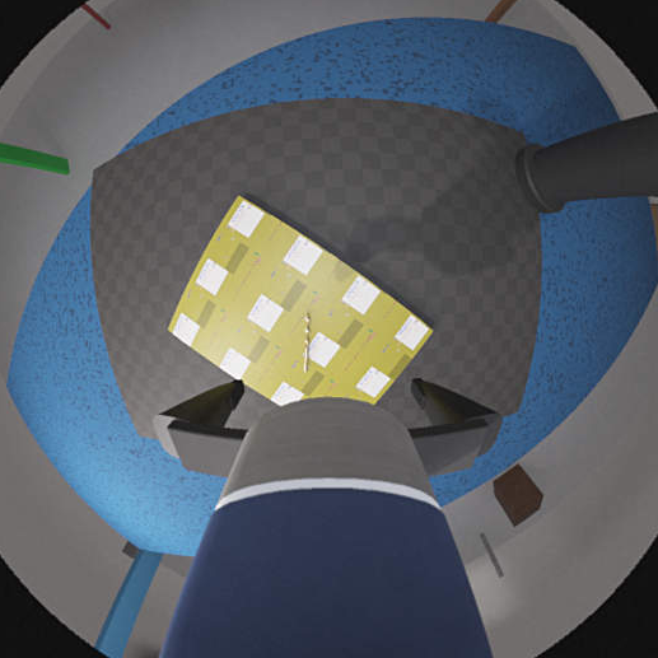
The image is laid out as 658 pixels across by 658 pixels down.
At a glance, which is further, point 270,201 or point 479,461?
point 479,461

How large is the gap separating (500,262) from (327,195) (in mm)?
196

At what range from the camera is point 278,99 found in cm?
16.7

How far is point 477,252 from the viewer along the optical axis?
215 millimetres

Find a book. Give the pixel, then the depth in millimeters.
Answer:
(271, 306), 214 millimeters

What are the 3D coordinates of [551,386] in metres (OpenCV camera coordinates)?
(0.347, 0.092, 0.268)

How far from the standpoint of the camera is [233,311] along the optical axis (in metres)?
0.214

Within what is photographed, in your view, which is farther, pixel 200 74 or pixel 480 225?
pixel 200 74

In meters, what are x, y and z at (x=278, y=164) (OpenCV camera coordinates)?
(-0.046, -0.150, 0.189)

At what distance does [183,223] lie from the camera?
19.9 centimetres

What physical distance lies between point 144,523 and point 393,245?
779 millimetres

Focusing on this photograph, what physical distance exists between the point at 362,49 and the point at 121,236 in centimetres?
35.1

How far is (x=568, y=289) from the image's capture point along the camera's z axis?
0.228 meters

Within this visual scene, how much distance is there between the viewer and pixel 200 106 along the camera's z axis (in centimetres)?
16.2

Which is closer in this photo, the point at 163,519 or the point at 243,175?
the point at 243,175

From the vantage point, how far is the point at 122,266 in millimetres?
205

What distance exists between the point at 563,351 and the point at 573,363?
5.2cm

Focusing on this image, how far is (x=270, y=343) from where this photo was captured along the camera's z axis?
22.3 cm
